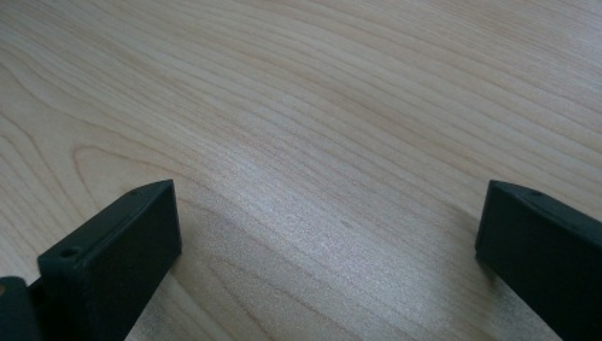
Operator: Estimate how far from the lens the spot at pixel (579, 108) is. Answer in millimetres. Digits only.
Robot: 120
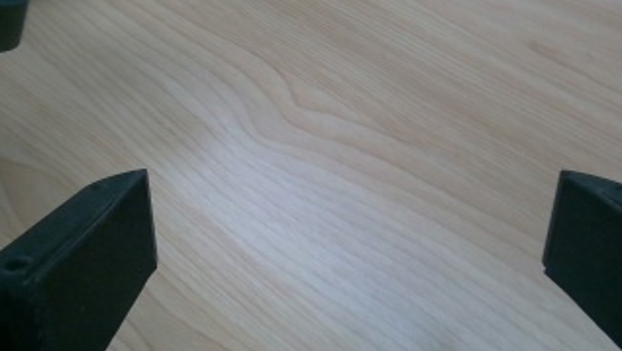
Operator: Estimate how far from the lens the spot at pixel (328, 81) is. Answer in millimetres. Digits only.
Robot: 225
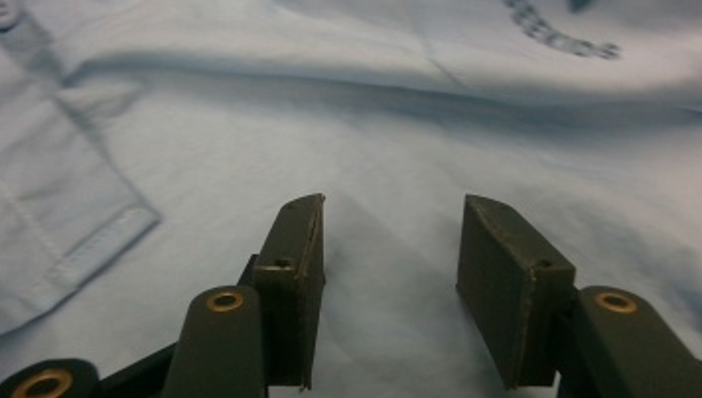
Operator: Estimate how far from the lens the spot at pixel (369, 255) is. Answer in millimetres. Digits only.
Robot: 118
